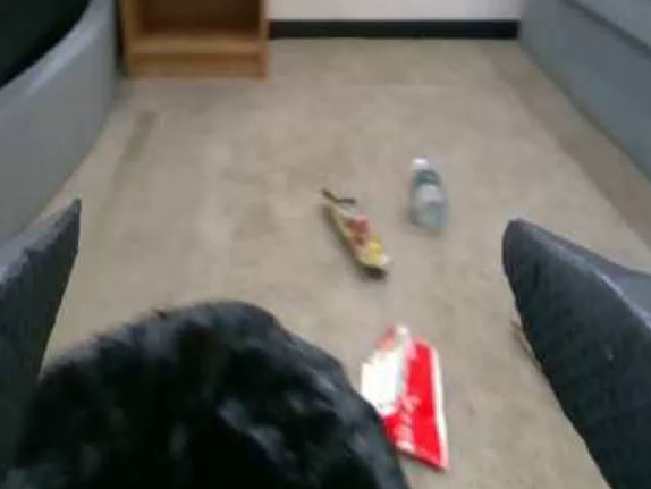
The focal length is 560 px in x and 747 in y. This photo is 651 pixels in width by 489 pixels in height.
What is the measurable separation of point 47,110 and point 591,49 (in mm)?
1241

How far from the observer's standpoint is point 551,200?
3.753 ft

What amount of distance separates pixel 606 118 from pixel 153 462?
1293 millimetres

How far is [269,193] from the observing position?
1.102 m

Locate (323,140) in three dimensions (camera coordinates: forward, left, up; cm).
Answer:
(128.8, 0.8, 18.1)

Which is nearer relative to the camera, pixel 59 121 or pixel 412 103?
pixel 59 121

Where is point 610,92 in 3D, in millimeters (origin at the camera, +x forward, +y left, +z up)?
(1337, -634, 257)

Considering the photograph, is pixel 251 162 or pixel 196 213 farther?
pixel 251 162

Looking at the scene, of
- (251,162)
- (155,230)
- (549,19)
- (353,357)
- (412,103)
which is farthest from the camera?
(549,19)

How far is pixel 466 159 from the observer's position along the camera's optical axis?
125.7cm

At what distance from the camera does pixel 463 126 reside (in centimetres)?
137.8

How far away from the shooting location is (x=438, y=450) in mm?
670

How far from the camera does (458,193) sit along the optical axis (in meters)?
1.145

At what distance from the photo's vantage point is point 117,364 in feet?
1.156

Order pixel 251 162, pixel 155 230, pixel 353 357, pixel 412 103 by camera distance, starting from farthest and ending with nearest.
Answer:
pixel 412 103 → pixel 251 162 → pixel 155 230 → pixel 353 357

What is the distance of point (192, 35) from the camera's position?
158.4 cm

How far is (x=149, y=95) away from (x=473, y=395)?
1.038 m

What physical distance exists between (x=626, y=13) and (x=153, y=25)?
1214 millimetres

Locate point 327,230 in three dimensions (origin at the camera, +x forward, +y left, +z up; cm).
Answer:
(101.9, 0.0, 1.9)

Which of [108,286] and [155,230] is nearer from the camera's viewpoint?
[108,286]

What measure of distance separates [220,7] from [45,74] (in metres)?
0.795

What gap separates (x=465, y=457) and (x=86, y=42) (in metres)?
0.973

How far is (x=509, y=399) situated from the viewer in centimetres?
75.7
